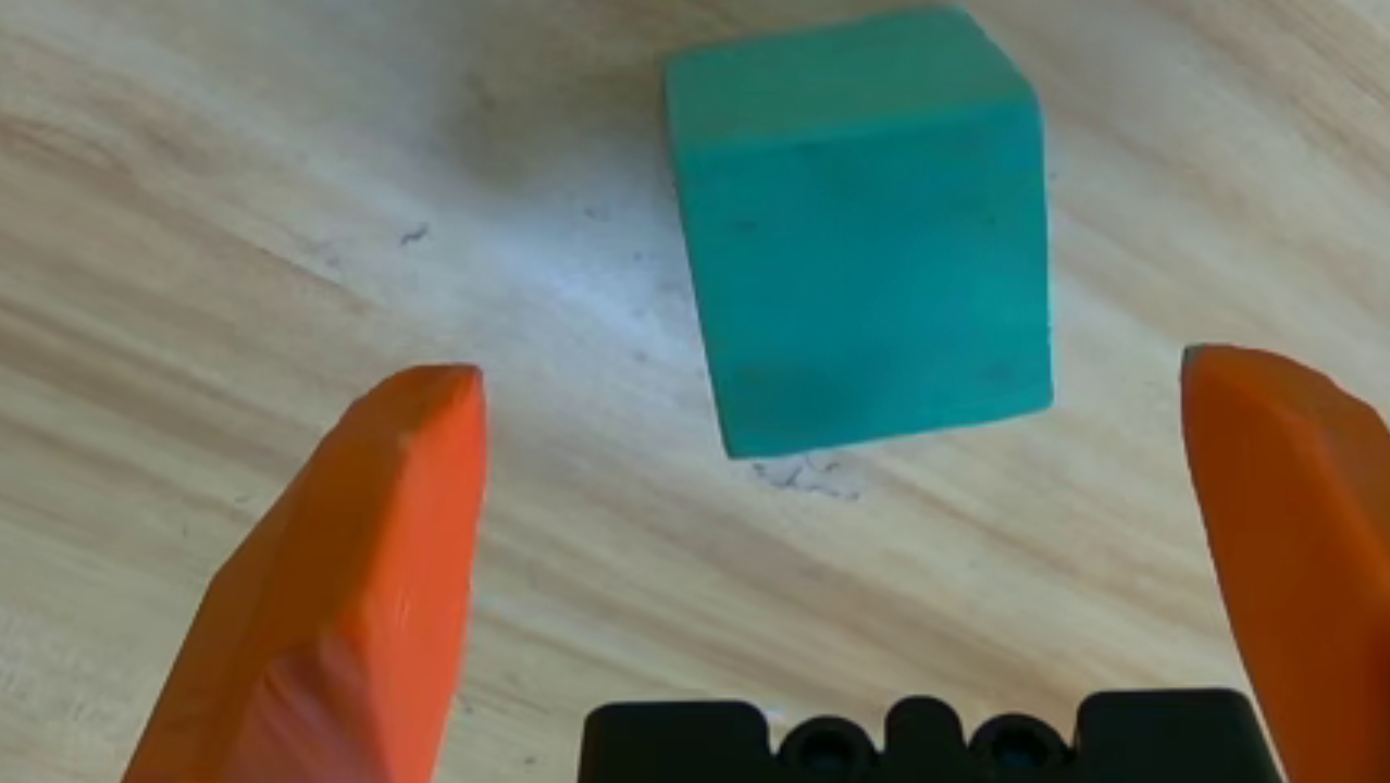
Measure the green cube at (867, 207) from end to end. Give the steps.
Actual span: about 5.3 cm
Endpoints: (839, 28), (903, 431)
Span in the image = sqrt((903 - 839)^2 + (431 - 28)^2) = 408 px
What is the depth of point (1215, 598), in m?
0.222
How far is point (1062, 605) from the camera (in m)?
0.221
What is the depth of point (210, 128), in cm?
17.1
